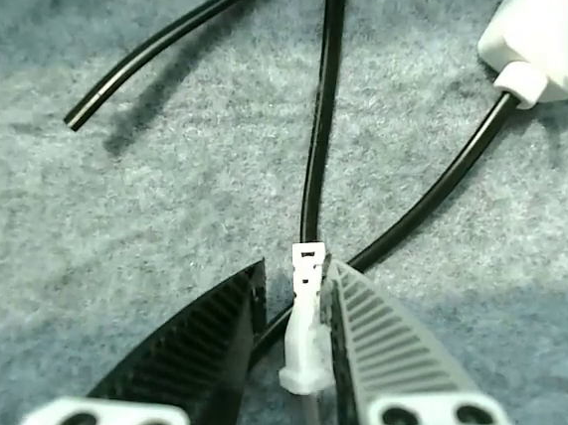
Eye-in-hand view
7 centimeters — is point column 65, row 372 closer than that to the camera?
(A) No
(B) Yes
(A)
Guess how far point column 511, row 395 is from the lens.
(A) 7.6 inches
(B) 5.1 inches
(B)
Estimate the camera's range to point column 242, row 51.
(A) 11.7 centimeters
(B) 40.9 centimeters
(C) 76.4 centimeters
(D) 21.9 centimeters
(A)
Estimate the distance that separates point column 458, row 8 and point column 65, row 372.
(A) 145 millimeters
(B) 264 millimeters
(A)
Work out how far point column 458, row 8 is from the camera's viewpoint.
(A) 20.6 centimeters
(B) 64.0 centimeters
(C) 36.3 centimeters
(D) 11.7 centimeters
(D)
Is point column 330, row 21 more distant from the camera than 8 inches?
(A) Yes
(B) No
(B)
